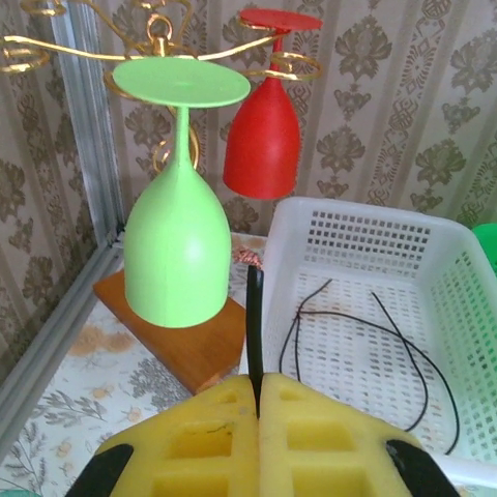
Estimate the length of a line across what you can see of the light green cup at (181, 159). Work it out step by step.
True size ≈ 18.1 cm
Edges: (181, 58), (181, 327)
Size in pixels = 327 - 58 = 269 px
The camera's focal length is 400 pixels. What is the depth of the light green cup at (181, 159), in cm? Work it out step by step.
Distance = focal length × true size / size in pixels = 400 × 18.1 / 269 = 26.9 cm
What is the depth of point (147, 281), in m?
0.276
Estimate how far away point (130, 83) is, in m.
0.210
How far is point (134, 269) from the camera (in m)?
0.280
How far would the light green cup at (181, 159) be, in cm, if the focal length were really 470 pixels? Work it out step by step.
Distance = focal length × true size / size in pixels = 470 × 18.1 / 269 = 31.6 cm
